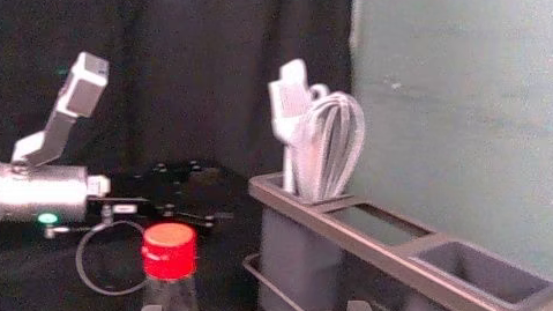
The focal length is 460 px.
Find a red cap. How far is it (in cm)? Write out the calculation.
Position in the image: (170, 244)
Opposite edges: (169, 223), (169, 279)
Size in the image = 279 - 223 = 56 px
Actual size: about 3.2 cm
Distance = focal length * actual size / size in the image = 460 * 3.2 / 56 = 26.3 cm
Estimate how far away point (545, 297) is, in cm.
23.5
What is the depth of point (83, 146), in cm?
88.2
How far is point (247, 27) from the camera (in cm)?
94.6
